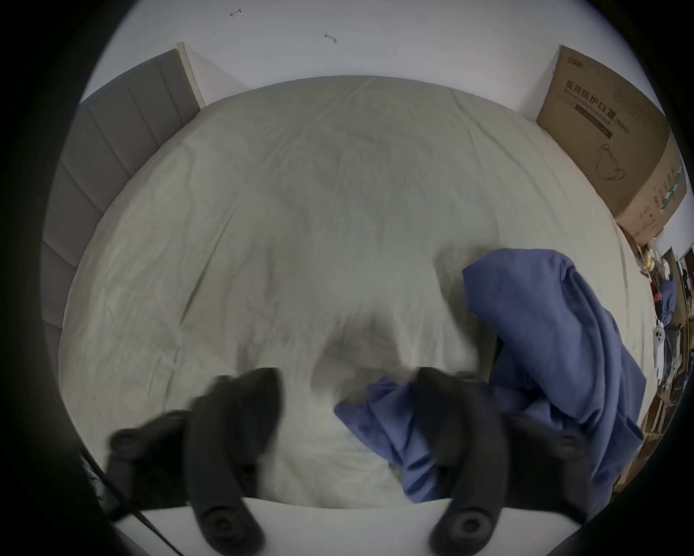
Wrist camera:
Q1. Identify whichever of the spot at column 413, row 141 and the spot at column 283, row 264 lies farther from the camera. Answer in a sentence.
A1. Of the pair the spot at column 413, row 141 and the spot at column 283, row 264, the one farther out is the spot at column 413, row 141.

Q2. Out of the spot at column 482, row 160 and the spot at column 266, row 344, which is closer in? Answer in a sentence.
A2. When the spot at column 482, row 160 and the spot at column 266, row 344 are compared by distance to the camera, the closer is the spot at column 266, row 344.

Q3. Answer this for the image: the spot at column 257, row 294 closer to the camera than the spot at column 369, row 119? True or false?
A3. true

Q4. distance the spot at column 257, row 294 and the spot at column 369, row 119
Answer in a sentence.
A4. The spot at column 257, row 294 and the spot at column 369, row 119 are 329 mm apart.

Q5. What distance is the spot at column 399, row 286 from the camera at? Answer in a sentence.
A5. From the viewpoint of this photo, the spot at column 399, row 286 is 151 mm away.

